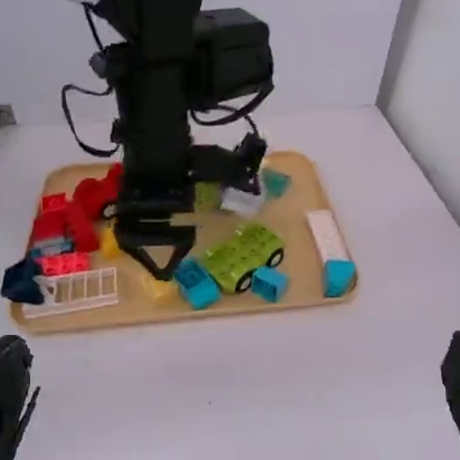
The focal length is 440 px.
Input: Judging by the photo, are the gripper fingertips left of the blue block at (269, 286) or right of it?
Output: left
Input: Relative to the green vehicle at (231, 261), where is the blue block at (269, 286) along the camera's left/right, up/down and forward/back axes? Measure in mm.
Output: right by 41 millimeters, then down by 23 millimeters, then back by 20 millimeters
